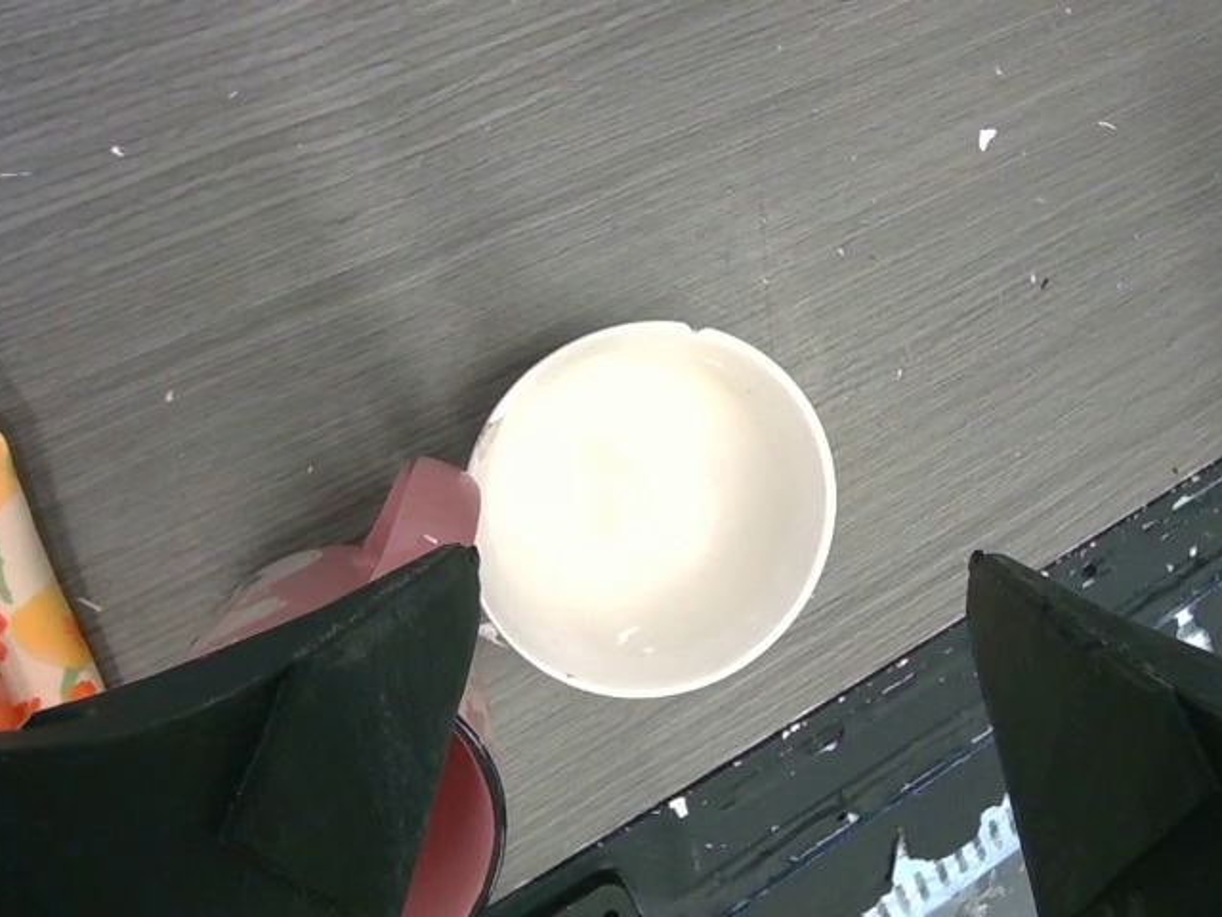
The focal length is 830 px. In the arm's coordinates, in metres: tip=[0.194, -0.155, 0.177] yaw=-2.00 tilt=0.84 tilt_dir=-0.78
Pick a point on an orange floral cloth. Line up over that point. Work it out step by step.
Orange floral cloth: pixel (6, 650)
Where the gripper would land: (572, 472)
Offset right in the picture: about -0.163 m
Offset up in the picture: about -0.044 m
Picture right, in the arm's axes = (cos(yaw), sin(yaw)) = (cos(-2.00), sin(-2.00)) = (-0.416, -0.909)
Picture up, in the arm's axes = (-sin(yaw), cos(yaw)) = (0.909, -0.416)
Move = offset right * picture right + offset up * picture up = -0.163 * (-0.416, -0.909) + (-0.044) * (0.909, -0.416) = (0.028, 0.166) m
Target = tip + move = (0.194, -0.155) + (0.028, 0.166) = (0.222, 0.011) m
Distance to move = sqrt(0.028^2 + 0.166^2) = 0.168 m
Lined up before moving (within 0.02 m)? 0.168 >= 0.02, so no
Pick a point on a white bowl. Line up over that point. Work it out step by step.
White bowl: pixel (653, 469)
Where the gripper would land: (572, 472)
Offset right in the picture: about 0.030 m
Offset up in the picture: about 0.000 m
Picture right, in the arm's axes = (cos(yaw), sin(yaw)) = (cos(-2.00), sin(-2.00)) = (-0.416, -0.909)
Picture up, in the arm's axes = (-sin(yaw), cos(yaw)) = (0.909, -0.416)
Move = offset right * picture right + offset up * picture up = 0.030 * (-0.416, -0.909) + 0.000 * (0.909, -0.416) = (-0.012, -0.027) m
Target = tip + move = (0.194, -0.155) + (-0.012, -0.027) = (0.182, -0.182) m
Distance to move = sqrt((-0.012)^2 + (-0.027)^2) = 0.030 m
Lined up before moving (within 0.02 m)? 0.030 >= 0.02, so no
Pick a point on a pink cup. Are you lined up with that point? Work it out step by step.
Pink cup: pixel (434, 497)
Where the gripper would land: (572, 472)
Offset right in the picture: about -0.048 m
Offset up in the picture: about 0.006 m, ignoring height (the point only appears below the landing spot because of the viewpoint)
Picture right, in the arm's axes = (cos(yaw), sin(yaw)) = (cos(-2.00), sin(-2.00)) = (-0.416, -0.909)
Picture up, in the arm's axes = (-sin(yaw), cos(yaw)) = (0.909, -0.416)
Move = offset right * picture right + offset up * picture up = -0.048 * (-0.416, -0.909) + 0.006 * (0.909, -0.416) = (0.025, 0.041) m
Target = tip + move = (0.194, -0.155) + (0.025, 0.041) = (0.219, -0.114) m
Distance to move = sqrt(0.025^2 + 0.041^2) = 0.048 m
Lined up (within 0.02 m)? 0.048 >= 0.02, so no
